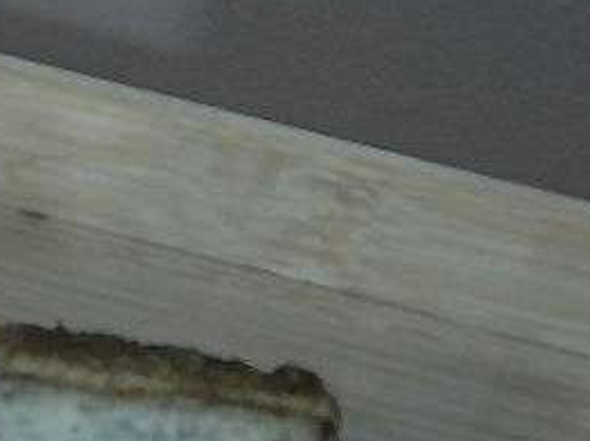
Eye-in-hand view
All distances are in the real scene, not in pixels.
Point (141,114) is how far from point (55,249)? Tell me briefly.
~0.9 in
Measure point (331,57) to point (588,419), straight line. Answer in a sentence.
It comes to 2.5 in.
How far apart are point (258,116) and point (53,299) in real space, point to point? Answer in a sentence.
The distance is about 1.6 in.
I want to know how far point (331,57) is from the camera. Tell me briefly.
Depth: 6.2 in.
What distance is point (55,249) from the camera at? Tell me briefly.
Looks like 5.9 in.
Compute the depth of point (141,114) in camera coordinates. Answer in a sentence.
I'd estimate 5.7 in.
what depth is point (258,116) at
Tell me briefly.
6.3 in, roughly.
